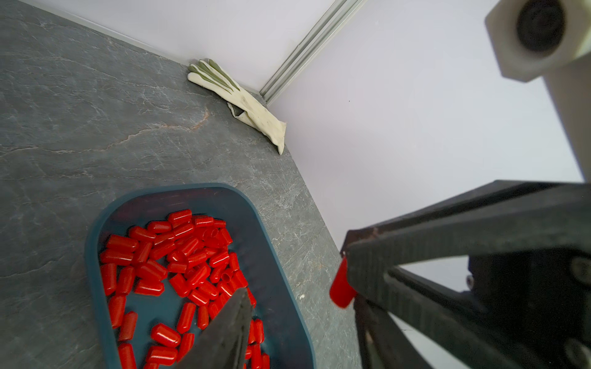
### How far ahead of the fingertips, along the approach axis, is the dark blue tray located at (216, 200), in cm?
16.6 cm.

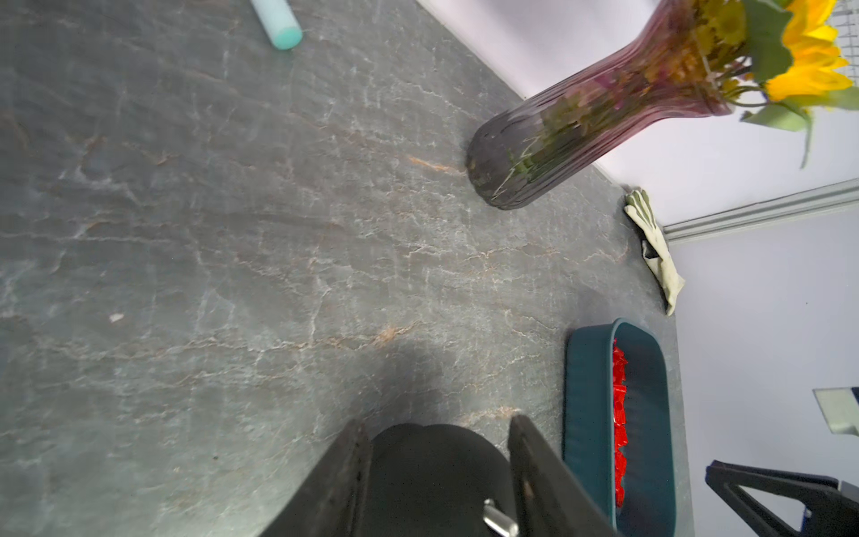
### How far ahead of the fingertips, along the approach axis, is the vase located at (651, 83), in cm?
19.3 cm.

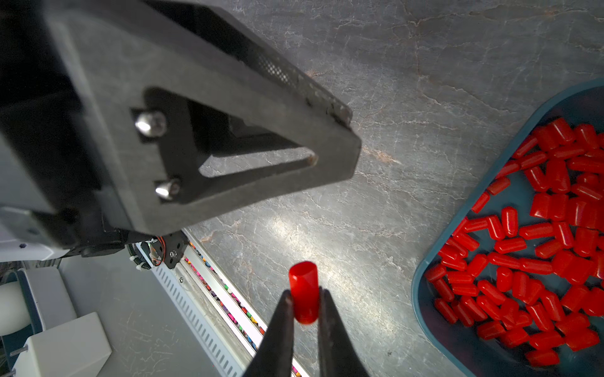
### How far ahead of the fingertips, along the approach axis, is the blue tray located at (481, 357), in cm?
5.0 cm.

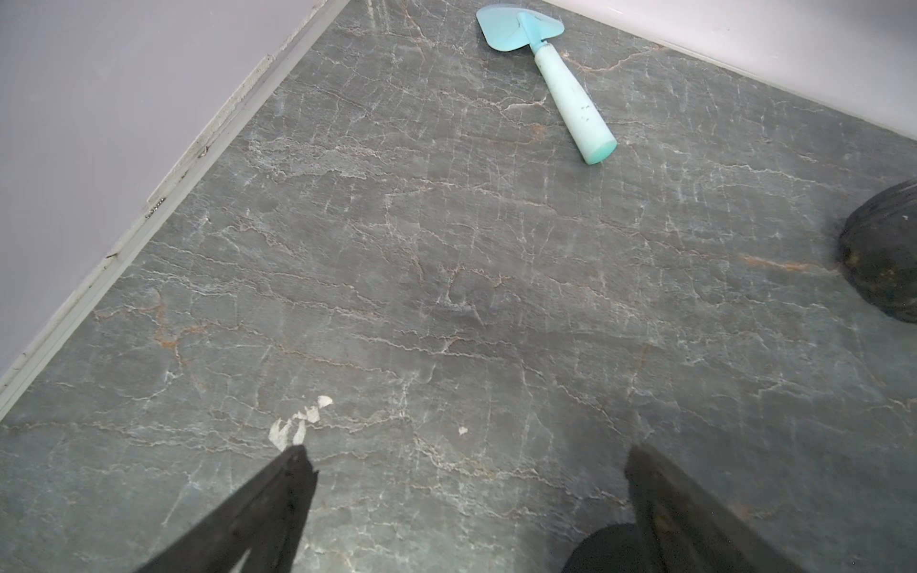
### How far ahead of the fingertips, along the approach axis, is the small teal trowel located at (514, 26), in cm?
28.5 cm.

